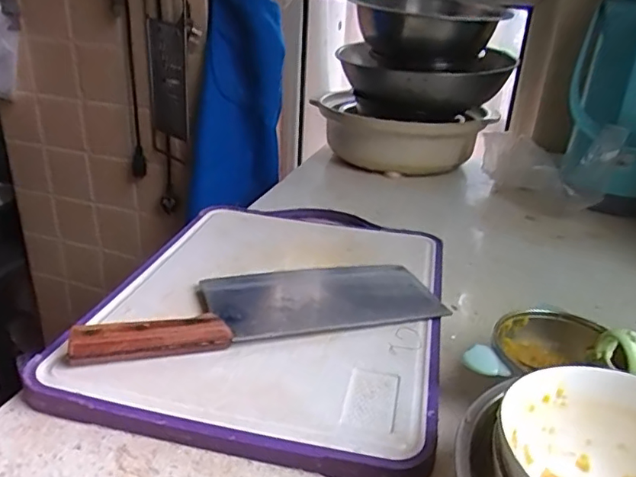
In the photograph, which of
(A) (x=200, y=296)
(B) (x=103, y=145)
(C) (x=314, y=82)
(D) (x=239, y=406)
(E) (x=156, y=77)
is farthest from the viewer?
(C) (x=314, y=82)

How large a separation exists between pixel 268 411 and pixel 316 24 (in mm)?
1354

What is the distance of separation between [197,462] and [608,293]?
0.567 metres

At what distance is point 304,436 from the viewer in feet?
1.190

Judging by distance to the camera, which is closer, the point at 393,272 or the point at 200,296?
the point at 200,296

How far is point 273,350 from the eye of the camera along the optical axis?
0.451 meters

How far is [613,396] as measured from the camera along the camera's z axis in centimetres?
32.9

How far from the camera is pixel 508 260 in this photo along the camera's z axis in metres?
0.776

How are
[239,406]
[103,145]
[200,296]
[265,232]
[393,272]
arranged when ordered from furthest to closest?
[103,145] → [265,232] → [393,272] → [200,296] → [239,406]

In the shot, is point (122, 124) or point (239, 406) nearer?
point (239, 406)

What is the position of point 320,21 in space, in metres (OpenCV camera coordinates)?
(0.007, -0.601, 1.496)

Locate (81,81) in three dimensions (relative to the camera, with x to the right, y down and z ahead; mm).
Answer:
(-429, -285, 979)

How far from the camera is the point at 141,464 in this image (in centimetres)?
35.3

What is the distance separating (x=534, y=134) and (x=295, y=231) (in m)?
0.421

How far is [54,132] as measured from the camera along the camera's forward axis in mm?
1052

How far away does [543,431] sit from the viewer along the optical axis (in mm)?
327

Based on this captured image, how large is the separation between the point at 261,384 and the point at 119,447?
0.348 ft

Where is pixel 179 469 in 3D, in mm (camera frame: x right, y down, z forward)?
(-90, 151, 351)

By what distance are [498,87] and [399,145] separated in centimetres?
18.5

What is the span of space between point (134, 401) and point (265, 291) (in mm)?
165

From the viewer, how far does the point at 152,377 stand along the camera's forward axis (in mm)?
411

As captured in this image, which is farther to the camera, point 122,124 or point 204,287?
point 122,124

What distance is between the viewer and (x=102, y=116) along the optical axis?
991 millimetres
